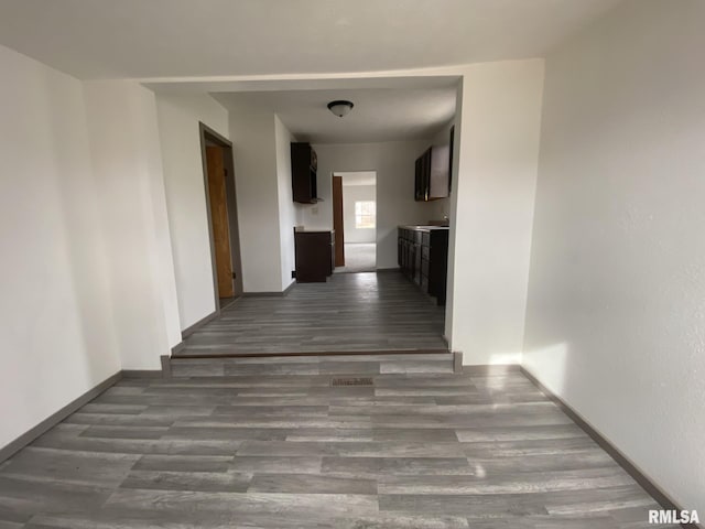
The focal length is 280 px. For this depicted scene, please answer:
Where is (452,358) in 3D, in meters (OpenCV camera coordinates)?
(0.83, 0.78, 2.34)

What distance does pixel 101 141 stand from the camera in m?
2.11

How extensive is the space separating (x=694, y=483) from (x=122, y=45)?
353 centimetres

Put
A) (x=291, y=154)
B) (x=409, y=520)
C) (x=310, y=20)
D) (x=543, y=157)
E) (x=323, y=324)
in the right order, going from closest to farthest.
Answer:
1. (x=409, y=520)
2. (x=310, y=20)
3. (x=543, y=157)
4. (x=323, y=324)
5. (x=291, y=154)

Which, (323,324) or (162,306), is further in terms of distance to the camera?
(323,324)

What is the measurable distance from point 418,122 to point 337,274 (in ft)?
9.79

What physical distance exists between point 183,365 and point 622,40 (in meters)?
3.56

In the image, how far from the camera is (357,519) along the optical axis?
1.23 metres

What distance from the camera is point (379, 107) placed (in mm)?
3609

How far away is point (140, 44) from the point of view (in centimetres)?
163

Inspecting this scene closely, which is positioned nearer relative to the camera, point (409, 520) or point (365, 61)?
point (409, 520)

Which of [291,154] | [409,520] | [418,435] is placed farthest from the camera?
[291,154]

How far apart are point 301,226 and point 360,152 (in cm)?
190

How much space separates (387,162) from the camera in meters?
5.56

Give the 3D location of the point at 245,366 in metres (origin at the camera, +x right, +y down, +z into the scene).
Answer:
(-0.91, 0.87, 2.39)

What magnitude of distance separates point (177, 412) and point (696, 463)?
2759 mm

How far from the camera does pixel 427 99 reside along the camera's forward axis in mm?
3410

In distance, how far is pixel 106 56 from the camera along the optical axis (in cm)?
175

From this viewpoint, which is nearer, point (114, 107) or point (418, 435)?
point (418, 435)

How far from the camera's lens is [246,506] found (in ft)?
4.28

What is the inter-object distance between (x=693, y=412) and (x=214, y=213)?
4513 mm

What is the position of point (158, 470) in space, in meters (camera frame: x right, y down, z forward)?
(-1.05, 1.10, 1.51)

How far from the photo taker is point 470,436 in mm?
1692
